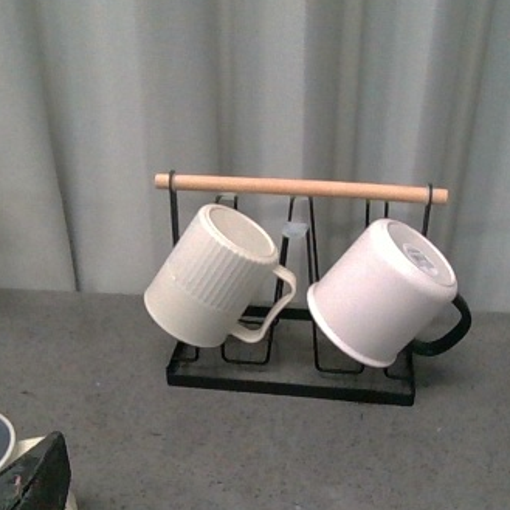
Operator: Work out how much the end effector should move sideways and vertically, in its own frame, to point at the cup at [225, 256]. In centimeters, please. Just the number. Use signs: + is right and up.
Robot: [-4, -13]
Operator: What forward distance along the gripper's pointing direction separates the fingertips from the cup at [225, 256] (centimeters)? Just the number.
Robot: 36
